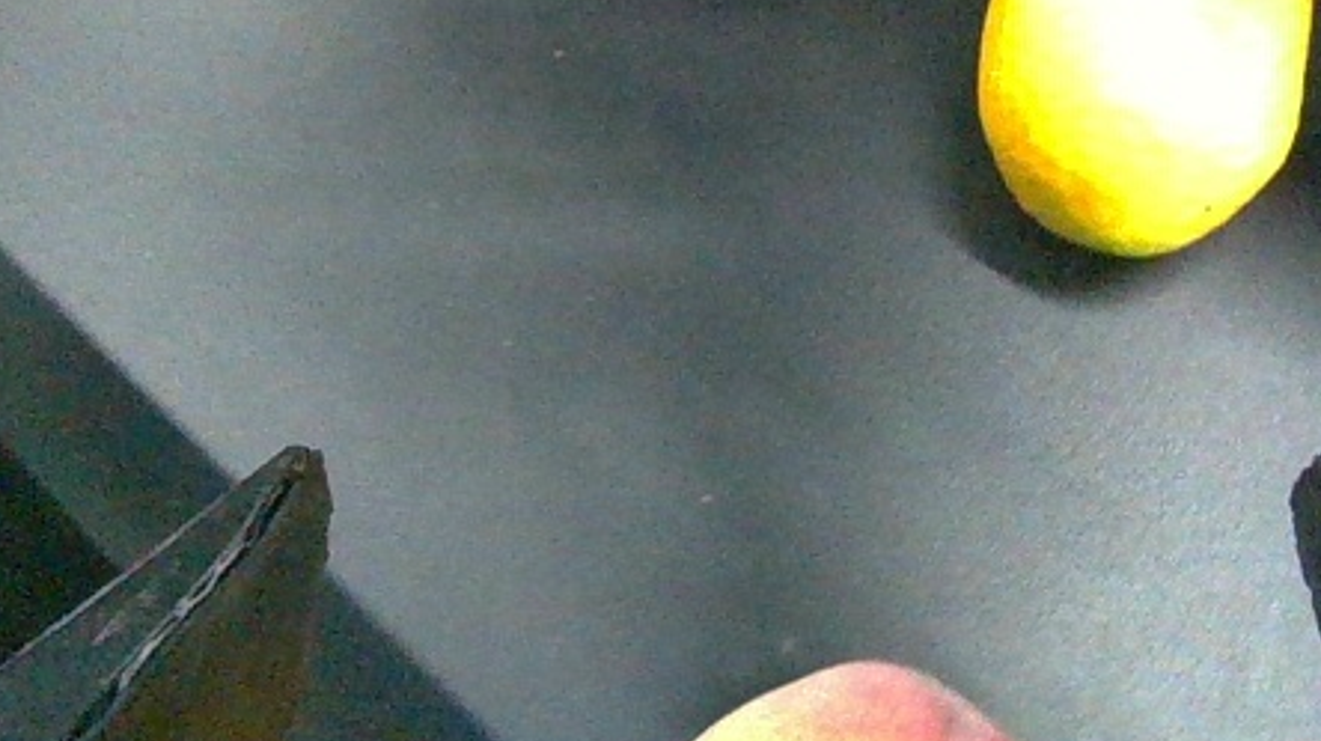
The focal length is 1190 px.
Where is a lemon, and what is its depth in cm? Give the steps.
Location: (1152, 4)
Edge pixels: (987, 20), (1303, 59)
Span in the image = √((1303 - 987)² + (59 - 20)²) = 318 px
True span ≈ 5.2 cm
Distance from the camera = focal length × true span / span in the image = 1190 × 5.2 / 318 = 19.5 cm
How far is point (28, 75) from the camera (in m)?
0.280
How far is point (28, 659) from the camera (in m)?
0.073
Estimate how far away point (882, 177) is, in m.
0.243
